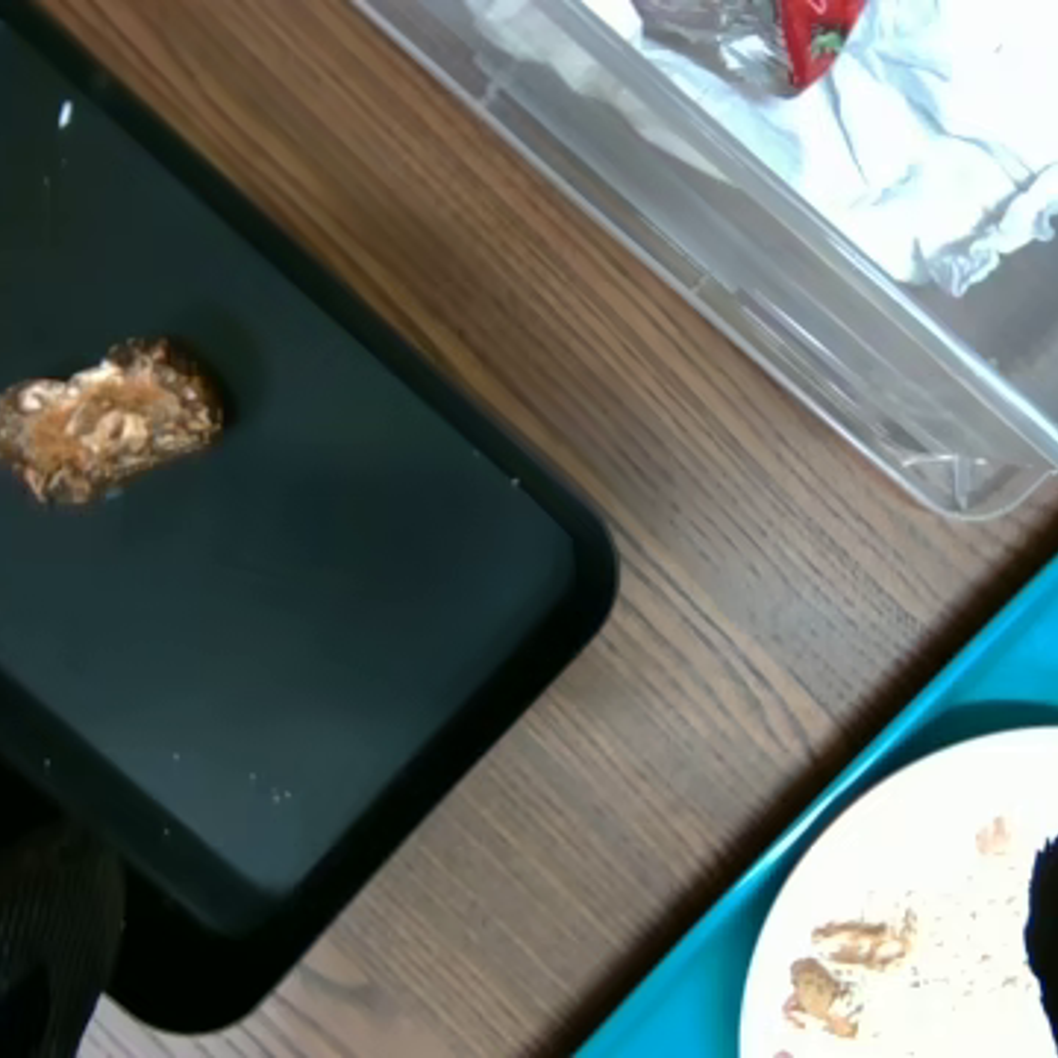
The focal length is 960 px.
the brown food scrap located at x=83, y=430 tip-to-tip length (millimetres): 65
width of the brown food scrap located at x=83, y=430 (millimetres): 33
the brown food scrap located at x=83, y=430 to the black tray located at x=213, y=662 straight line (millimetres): 79
